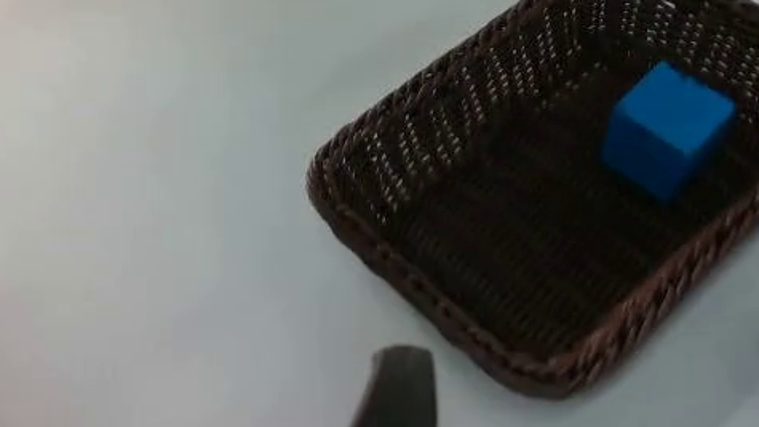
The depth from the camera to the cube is 55 centimeters.
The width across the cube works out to 6 centimeters.
